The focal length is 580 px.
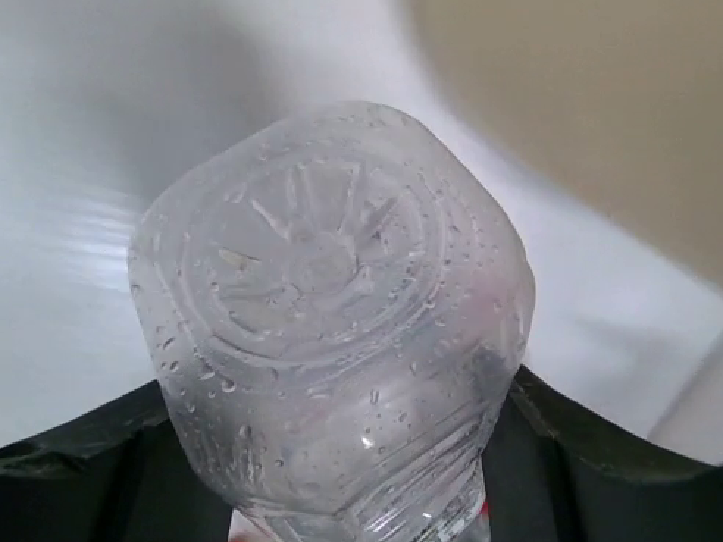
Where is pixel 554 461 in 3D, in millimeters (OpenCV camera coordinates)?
(25, 25, 73)

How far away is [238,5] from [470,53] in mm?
119

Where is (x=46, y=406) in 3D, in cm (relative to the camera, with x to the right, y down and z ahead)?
(-13.1, 5.6, 24.3)

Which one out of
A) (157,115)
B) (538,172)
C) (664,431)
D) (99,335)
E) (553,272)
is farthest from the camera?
(664,431)

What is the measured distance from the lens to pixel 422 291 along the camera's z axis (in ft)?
0.344

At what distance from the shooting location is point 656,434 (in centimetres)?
72.8

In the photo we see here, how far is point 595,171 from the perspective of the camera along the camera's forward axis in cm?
38.3

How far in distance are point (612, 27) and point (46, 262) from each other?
31.1 centimetres

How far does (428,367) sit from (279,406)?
0.086 ft

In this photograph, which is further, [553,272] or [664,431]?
[664,431]

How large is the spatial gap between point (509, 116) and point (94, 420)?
27.5 centimetres

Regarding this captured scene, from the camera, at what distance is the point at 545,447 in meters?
0.077

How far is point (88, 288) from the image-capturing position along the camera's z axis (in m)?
0.229

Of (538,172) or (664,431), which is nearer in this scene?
(538,172)

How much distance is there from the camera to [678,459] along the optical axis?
72 millimetres

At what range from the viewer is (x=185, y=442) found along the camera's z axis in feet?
0.312

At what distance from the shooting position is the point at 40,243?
0.211 m

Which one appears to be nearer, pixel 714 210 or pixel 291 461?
pixel 291 461

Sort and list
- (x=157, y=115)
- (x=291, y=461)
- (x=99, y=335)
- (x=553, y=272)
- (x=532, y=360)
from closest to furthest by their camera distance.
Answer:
1. (x=291, y=461)
2. (x=157, y=115)
3. (x=99, y=335)
4. (x=553, y=272)
5. (x=532, y=360)

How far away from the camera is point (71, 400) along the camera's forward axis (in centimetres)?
24.8

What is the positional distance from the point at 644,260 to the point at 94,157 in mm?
441

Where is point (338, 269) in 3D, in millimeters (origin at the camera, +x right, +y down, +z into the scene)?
(-4, 0, 107)

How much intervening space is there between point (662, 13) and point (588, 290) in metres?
0.207
